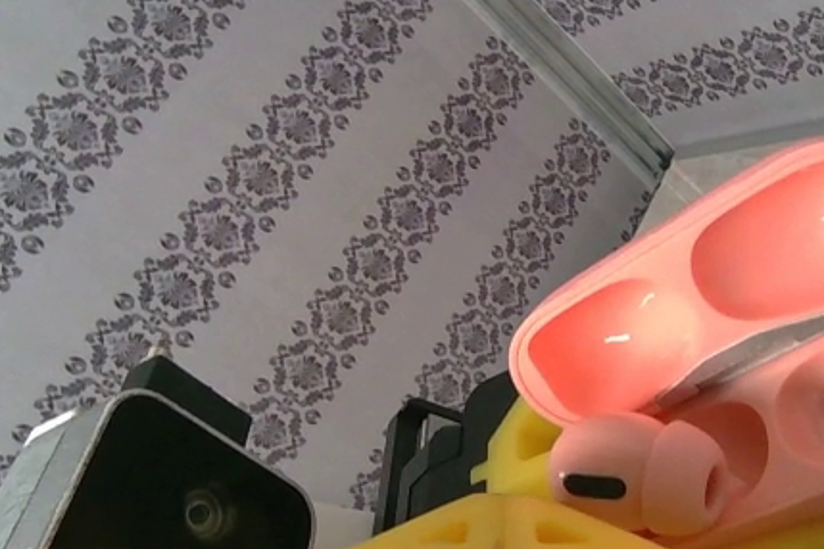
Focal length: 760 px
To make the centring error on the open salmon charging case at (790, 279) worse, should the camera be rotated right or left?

Left

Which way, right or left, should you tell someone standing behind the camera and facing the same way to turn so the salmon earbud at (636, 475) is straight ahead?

Right

